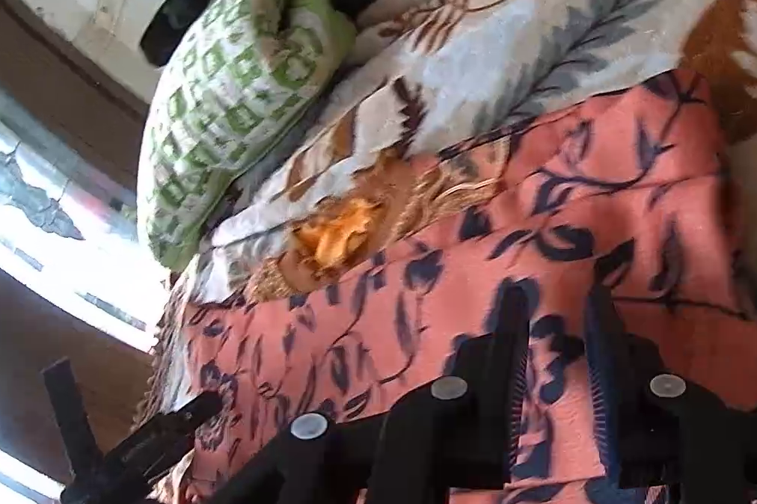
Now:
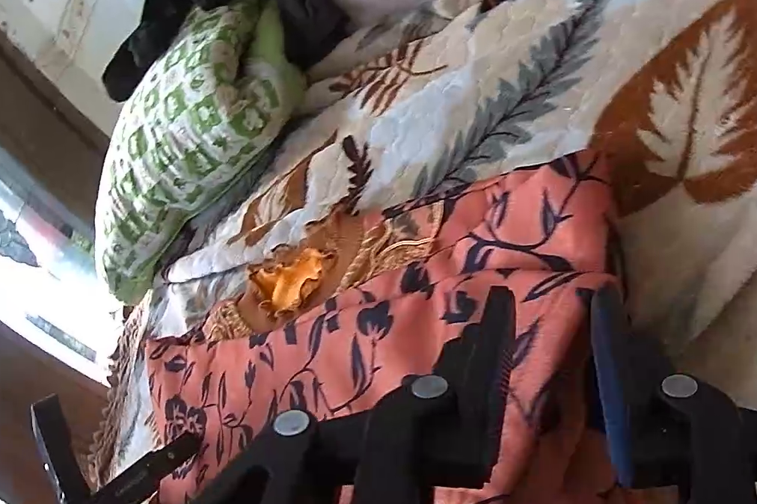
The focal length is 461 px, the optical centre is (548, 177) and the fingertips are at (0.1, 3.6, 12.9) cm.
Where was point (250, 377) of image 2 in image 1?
[289, 341]
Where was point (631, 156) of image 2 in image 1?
[728, 80]
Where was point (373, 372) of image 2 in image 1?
[420, 333]
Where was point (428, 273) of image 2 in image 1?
[491, 217]
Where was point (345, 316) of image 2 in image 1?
[393, 270]
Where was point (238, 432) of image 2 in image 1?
[274, 404]
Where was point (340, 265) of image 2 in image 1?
[391, 214]
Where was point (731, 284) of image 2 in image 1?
out of view
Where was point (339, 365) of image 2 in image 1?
[386, 327]
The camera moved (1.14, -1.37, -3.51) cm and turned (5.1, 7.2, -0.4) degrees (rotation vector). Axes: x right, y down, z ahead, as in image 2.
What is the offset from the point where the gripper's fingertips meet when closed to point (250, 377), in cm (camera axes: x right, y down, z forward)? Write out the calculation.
In image 1: (289, 341)
Lens distortion: too large to triangulate
Depth by eye ≈ 25.3 cm
Right of the camera ≈ -21.0 cm
Down from the camera ≈ 14.1 cm
Offset = (right, down, depth) − fingertips = (-21.0, 14.1, 25.3) − (0.1, 3.6, 12.9) = (-21.1, 10.5, 12.4) cm
Between the fingers? no
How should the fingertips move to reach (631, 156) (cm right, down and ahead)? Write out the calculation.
In image 1: (728, 80)
Lens distortion: too large to triangulate
Depth by eye ≈ 23.6 cm
Right of the camera = (x − centre x) × depth ÷ focal length = (631 − 548) × 23.6 ÷ 461 = 4.2 cm
Down from the camera = (y − centre y) × depth ÷ focal length = (156 − 177) × 23.6 ÷ 461 = -1.1 cm
Offset = (right, down, depth) − fingertips = (4.2, -1.1, 23.6) − (0.1, 3.6, 12.9) = (4.1, -4.7, 10.7) cm
Between the fingers? no
